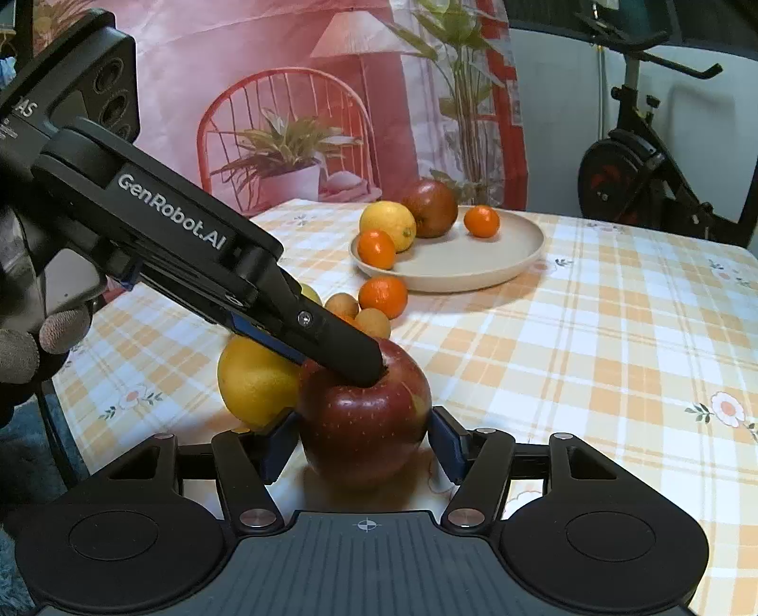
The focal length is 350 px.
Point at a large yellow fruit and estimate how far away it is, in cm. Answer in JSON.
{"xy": [391, 217], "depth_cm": 33.5}
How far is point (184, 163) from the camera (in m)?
0.63
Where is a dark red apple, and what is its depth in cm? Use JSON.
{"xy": [359, 435], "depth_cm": 11.3}
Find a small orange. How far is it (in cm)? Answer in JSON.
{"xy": [482, 221], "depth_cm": 35.3}
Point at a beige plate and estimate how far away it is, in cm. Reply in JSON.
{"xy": [456, 261], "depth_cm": 32.8}
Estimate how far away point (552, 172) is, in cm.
126.3
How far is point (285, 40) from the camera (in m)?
0.56
